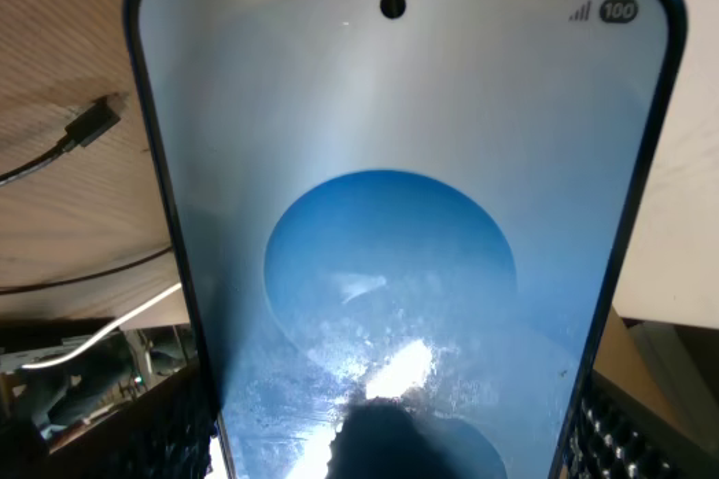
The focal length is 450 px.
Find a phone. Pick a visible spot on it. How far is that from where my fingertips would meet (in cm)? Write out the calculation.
Where the fingertips would meet: at (391, 390), depth ≈ 9.5 cm
Phone: at (406, 128), depth ≈ 6.5 cm
Forward = object depth - fingertip depth = 6.5 - 9.5 = -3.0 cm
Right of the fingertips ≈ 0.3 cm
Down from the fingertips ≈ -4.9 cm
Total distance = √(forward² + right² + down²) = √((-3.0)² + 0.3² + (-4.9)²) = 5.8 cm
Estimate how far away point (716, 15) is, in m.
0.382
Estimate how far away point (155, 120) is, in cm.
6.7
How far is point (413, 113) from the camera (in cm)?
6.4
